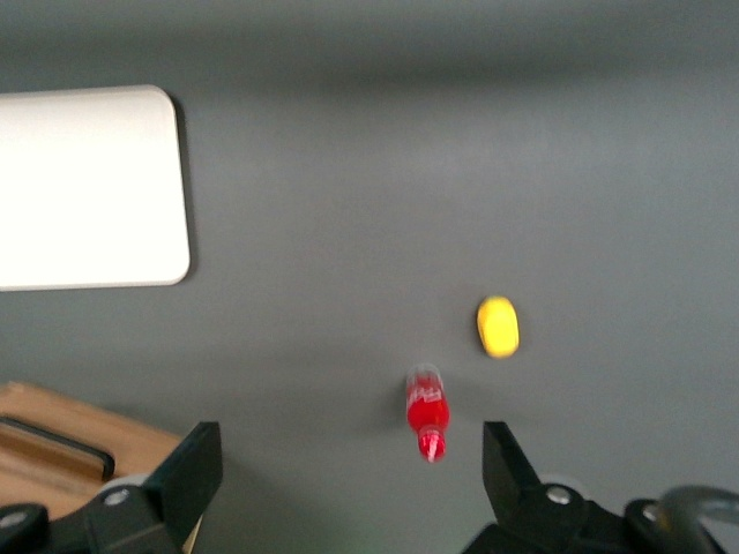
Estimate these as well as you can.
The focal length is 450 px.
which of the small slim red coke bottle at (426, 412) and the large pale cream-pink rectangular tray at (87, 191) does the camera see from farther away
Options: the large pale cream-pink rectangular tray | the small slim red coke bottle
the large pale cream-pink rectangular tray
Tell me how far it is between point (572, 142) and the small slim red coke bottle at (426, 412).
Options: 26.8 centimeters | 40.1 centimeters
40.1 centimeters
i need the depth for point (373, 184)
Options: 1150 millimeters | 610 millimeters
610 millimeters
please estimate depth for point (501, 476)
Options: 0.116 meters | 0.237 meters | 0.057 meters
0.116 meters
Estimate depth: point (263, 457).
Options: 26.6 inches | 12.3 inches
26.6 inches
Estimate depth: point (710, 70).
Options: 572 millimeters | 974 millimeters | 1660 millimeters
572 millimeters
